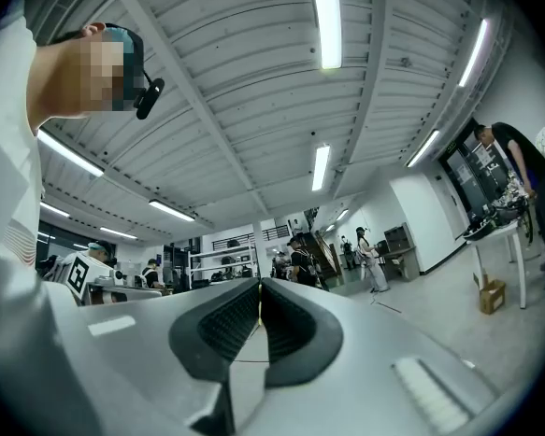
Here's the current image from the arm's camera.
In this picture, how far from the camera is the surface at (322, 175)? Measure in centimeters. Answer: 251.9 cm
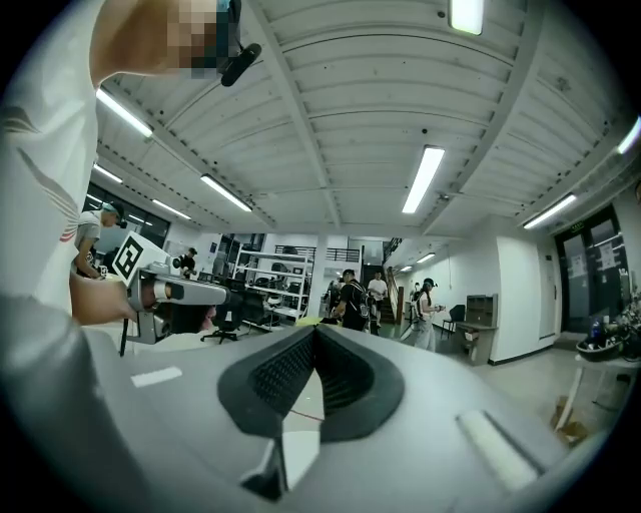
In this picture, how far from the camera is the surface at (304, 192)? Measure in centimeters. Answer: 287.1 cm
